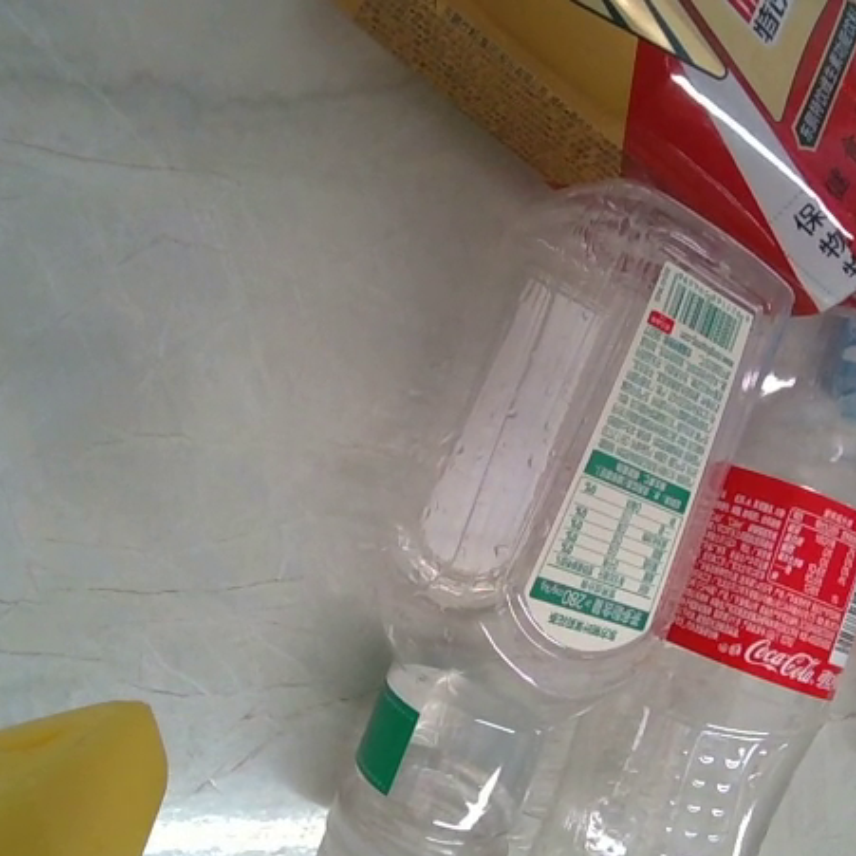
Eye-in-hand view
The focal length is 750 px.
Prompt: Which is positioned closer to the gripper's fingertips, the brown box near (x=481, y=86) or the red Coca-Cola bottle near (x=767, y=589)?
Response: red Coca-Cola bottle

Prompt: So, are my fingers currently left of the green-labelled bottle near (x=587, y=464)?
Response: Yes.

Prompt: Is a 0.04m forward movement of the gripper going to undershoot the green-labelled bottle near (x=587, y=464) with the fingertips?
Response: Yes.

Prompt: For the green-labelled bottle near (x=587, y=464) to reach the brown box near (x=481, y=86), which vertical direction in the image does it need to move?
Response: up

